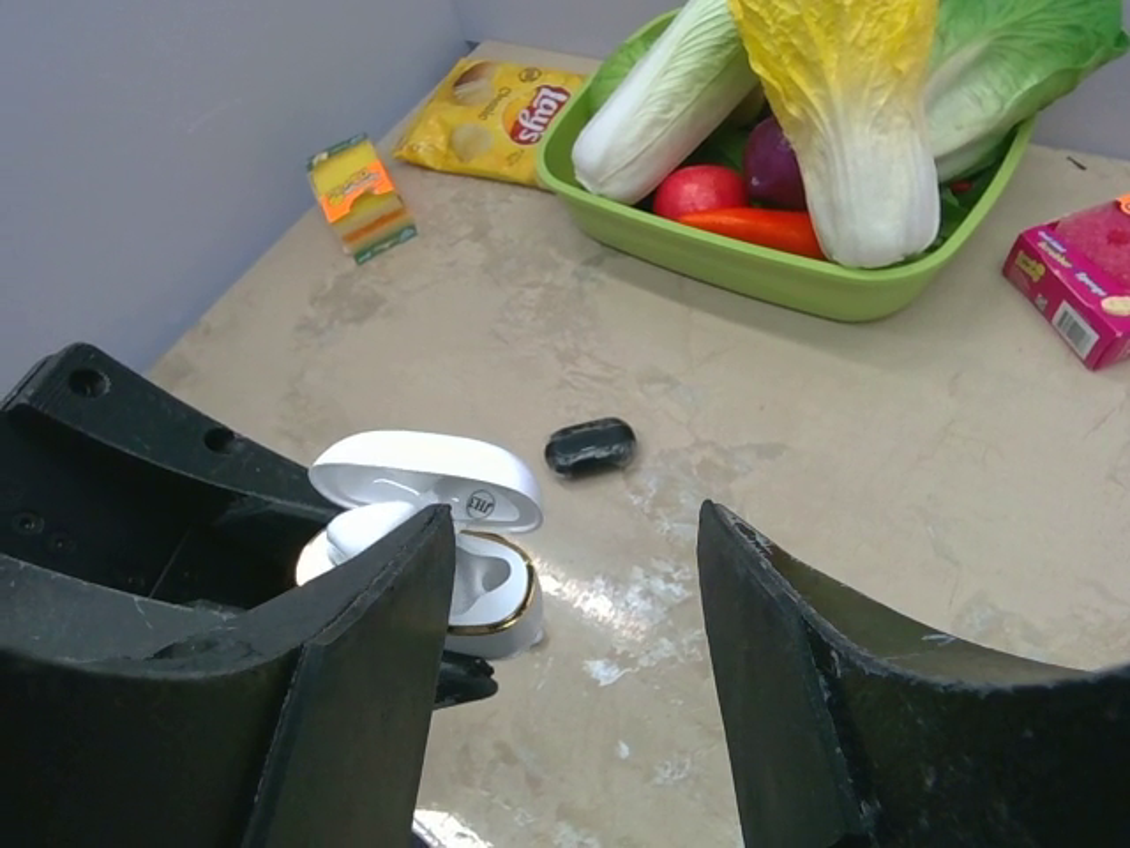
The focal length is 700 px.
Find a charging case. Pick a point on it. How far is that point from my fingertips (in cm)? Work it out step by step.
Where the fingertips would meet: at (572, 518), depth ≈ 14.9 cm
Charging case: at (398, 469), depth ≈ 14.5 cm
Ahead = object depth - fingertip depth = 14.5 - 14.9 = -0.4 cm
Right of the fingertips ≈ -3.6 cm
Down from the fingertips ≈ -1.1 cm
Distance = √(ahead² + right² + down²) = √((-0.4)² + (-3.6)² + (-1.1)²) = 3.8 cm
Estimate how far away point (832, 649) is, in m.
0.070
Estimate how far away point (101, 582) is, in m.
0.165
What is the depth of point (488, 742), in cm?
43.2
